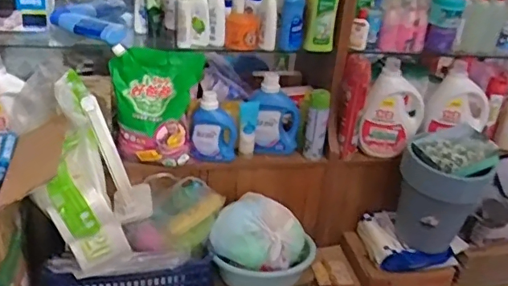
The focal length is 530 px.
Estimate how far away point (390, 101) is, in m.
1.775
